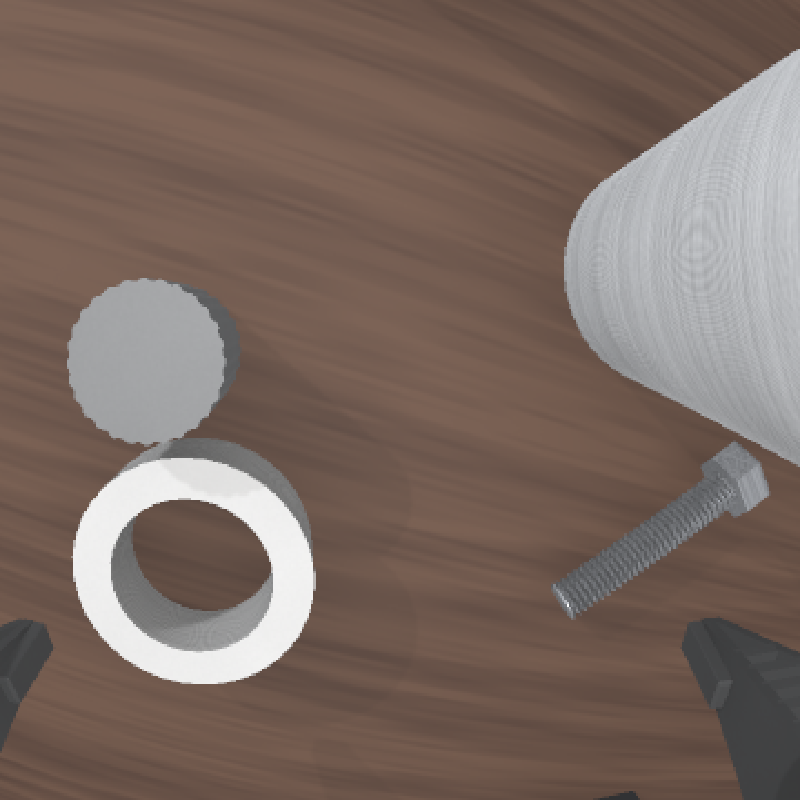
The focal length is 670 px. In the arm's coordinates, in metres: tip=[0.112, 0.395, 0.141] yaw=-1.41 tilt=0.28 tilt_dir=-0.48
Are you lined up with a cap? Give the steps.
Cap: pixel (152, 358)
Spot straight below the gripper: (333, 538)
Error right in the picture ≈ -0.030 m
Error up in the picture ≈ 0.042 m
Picture right, in the arm's axes = (cos(yaw), sin(yaw)) = (cos(-1.41), sin(-1.41)) = (0.160, -0.987)
Picture up, in the arm's axes = (-sin(yaw), cos(yaw)) = (0.987, 0.160)
Move = error right × picture right + error up × picture up = -0.030 × (0.160, -0.987) + 0.042 × (0.987, 0.160) = (0.037, 0.036) m
Goal = tip + move = (0.112, 0.395) + (0.037, 0.036) = (0.149, 0.431) m
Distance to move = √(0.037² + 0.036²) = 0.052 m
Lined up (within 0.02 m)? 0.052 ≥ 0.02, so no
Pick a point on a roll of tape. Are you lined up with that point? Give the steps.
Roll of tape: pixel (167, 623)
Spot straight below the gripper: (333, 538)
Error right in the picture ≈ -0.037 m
Error up in the picture ≈ -0.014 m
Picture right, in the arm's axes = (cos(yaw), sin(yaw)) = (cos(-1.41), sin(-1.41)) = (0.160, -0.987)
Picture up, in the arm's axes = (-sin(yaw), cos(yaw)) = (0.987, 0.160)
Move = error right × picture right + error up × picture up = -0.037 × (0.160, -0.987) + (-0.014) × (0.987, 0.160) = (-0.020, 0.034) m
Goal = tip + move = (0.112, 0.395) + (-0.020, 0.034) = (0.092, 0.429) m
Distance to move = √((-0.020)² + 0.034²) = 0.039 m
Lined up (within 0.02 m)? 0.039 ≥ 0.02, so no
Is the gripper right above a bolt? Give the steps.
Bolt: pixel (667, 530)
Spot straight below the gripper: (333, 538)
Error right in the picture ≈ 0.075 m
Error up in the picture ≈ -0.002 m
Picture right, in the arm's axes = (cos(yaw), sin(yaw)) = (cos(-1.41), sin(-1.41)) = (0.160, -0.987)
Picture up, in the arm's axes = (-sin(yaw), cos(yaw)) = (0.987, 0.160)
Move = error right × picture right + error up × picture up = 0.075 × (0.160, -0.987) + (-0.002) × (0.987, 0.160) = (0.010, -0.074) m
Goal = tip + move = (0.112, 0.395) + (0.010, -0.074) = (0.122, 0.321) m
Distance to move = √(0.010² + (-0.074)²) = 0.075 m
Lined up (within 0.02 m)? 0.075 ≥ 0.02, so no
